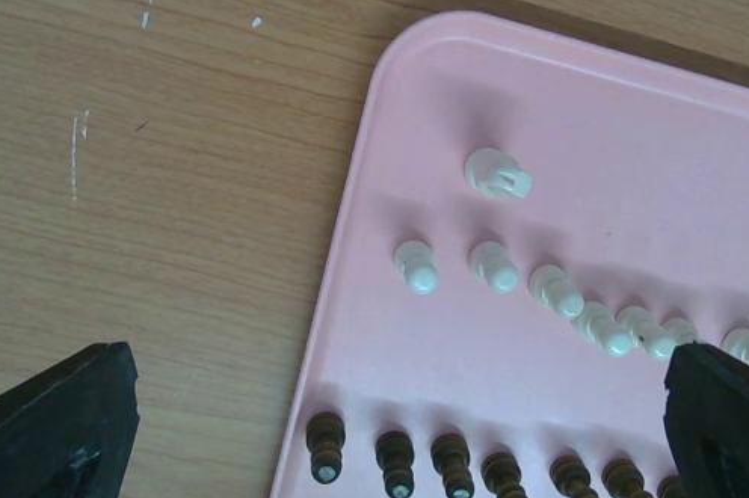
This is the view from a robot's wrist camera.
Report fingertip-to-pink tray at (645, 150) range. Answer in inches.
Approximately 6.9 in
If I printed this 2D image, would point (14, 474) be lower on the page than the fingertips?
Yes
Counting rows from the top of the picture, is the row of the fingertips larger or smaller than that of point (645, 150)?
Larger
